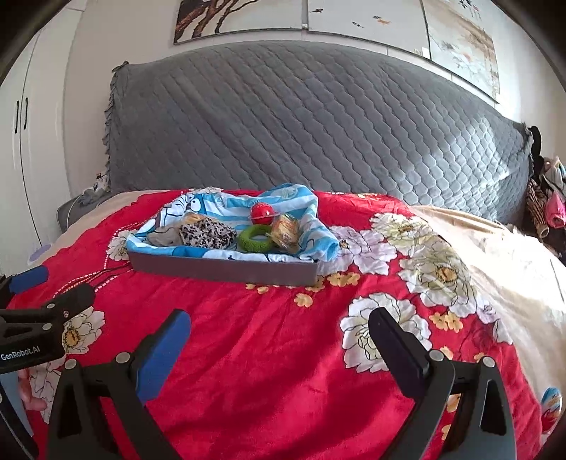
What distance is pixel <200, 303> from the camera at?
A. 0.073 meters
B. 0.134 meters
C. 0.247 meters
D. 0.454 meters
C

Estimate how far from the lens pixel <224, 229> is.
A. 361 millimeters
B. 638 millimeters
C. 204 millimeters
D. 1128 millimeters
A

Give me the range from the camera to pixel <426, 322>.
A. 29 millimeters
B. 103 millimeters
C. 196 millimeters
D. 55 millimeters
C

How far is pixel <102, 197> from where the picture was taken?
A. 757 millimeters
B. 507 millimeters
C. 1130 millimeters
A

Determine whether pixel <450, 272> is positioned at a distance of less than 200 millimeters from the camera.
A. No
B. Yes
A

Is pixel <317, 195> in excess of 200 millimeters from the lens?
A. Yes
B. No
A

